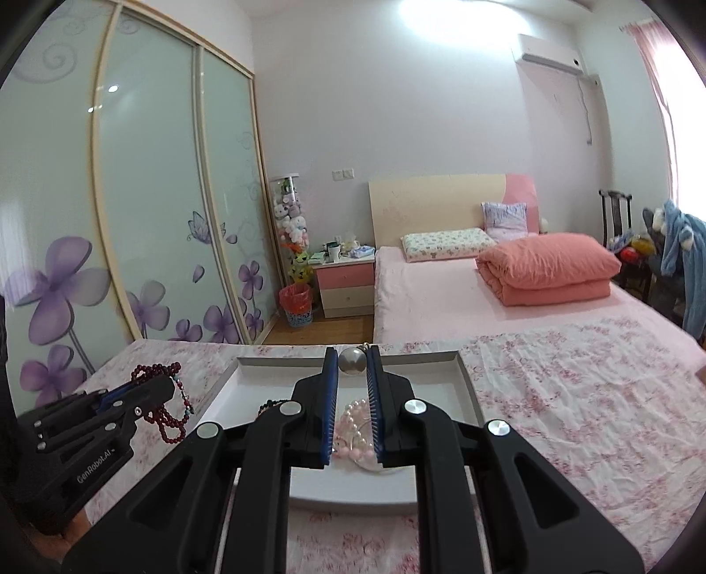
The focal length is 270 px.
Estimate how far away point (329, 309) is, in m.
2.14
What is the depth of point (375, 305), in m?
1.36
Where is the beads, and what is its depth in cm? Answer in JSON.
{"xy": [169, 423], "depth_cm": 14.2}
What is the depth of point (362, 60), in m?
1.73
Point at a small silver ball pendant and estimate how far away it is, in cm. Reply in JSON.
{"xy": [352, 360], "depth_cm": 11.7}
